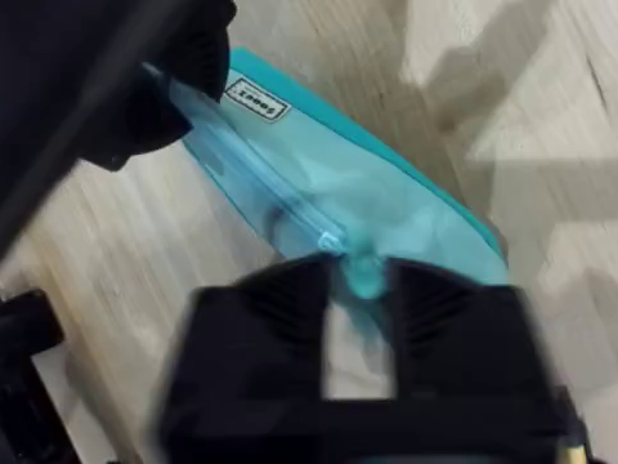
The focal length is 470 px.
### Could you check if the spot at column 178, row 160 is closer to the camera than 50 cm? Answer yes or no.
yes

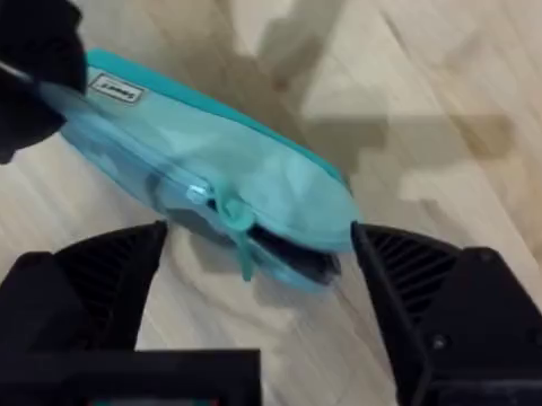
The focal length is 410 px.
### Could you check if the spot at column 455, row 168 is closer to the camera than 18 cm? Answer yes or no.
no

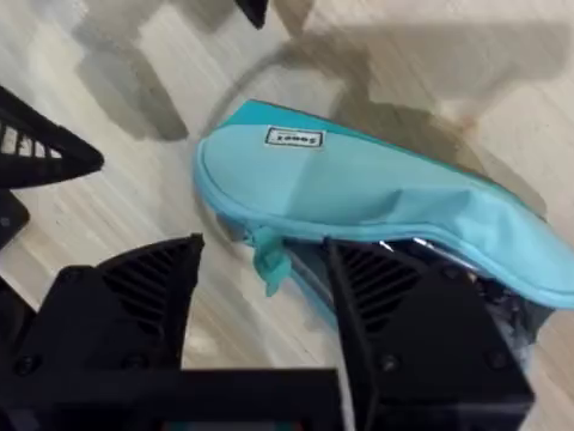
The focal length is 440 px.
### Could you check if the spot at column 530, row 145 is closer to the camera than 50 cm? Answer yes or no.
yes

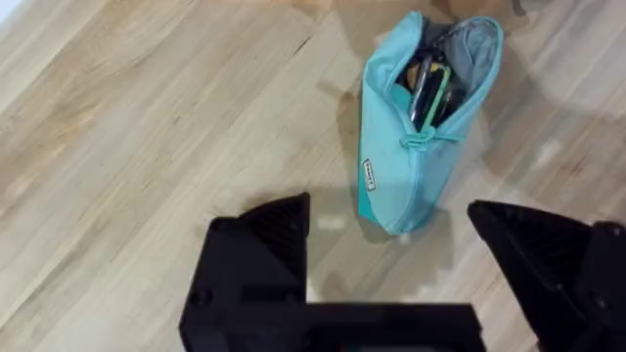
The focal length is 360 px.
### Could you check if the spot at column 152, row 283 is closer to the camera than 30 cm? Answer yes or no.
no

